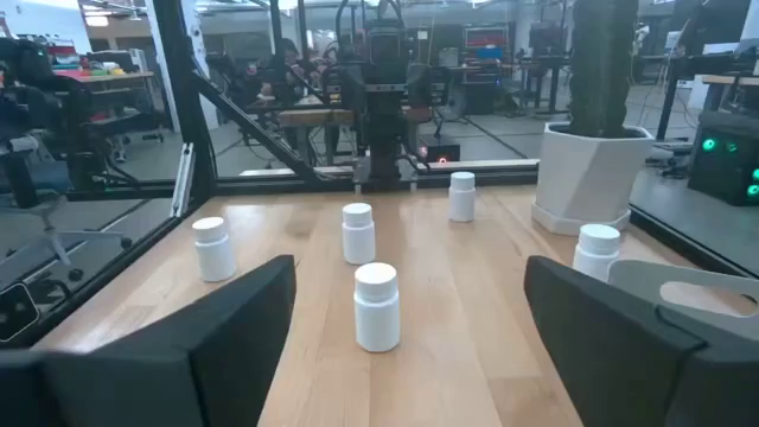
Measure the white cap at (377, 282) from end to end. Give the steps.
True size ≈ 3.4 cm
Edges: (356, 282), (396, 282)
Apparent size = 396 - 356 = 40 px
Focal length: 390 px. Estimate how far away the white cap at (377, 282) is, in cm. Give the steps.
Depth = focal length * true size / apparent size = 390 * 3.4 / 40 = 33.1 cm
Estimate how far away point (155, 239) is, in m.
0.584
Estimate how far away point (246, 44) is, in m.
3.684
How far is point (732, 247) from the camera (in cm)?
228.6
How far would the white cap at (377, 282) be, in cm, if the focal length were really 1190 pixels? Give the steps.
Depth = focal length * true size / apparent size = 1190 * 3.4 / 40 = 101.2 cm
